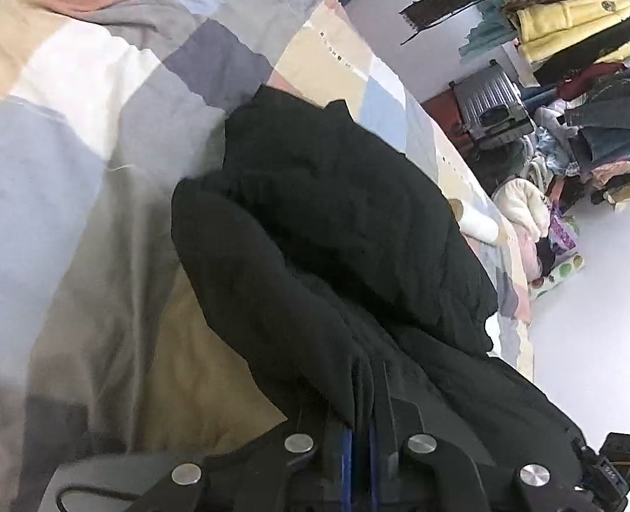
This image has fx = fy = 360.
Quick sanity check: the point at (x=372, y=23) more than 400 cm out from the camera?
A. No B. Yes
A
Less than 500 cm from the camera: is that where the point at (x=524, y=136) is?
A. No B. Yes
B
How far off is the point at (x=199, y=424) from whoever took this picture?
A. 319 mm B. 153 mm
A
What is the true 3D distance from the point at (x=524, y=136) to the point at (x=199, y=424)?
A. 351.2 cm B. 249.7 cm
B
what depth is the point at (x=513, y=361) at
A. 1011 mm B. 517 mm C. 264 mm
A
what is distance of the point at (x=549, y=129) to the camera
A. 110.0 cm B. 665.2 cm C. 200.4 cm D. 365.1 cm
C
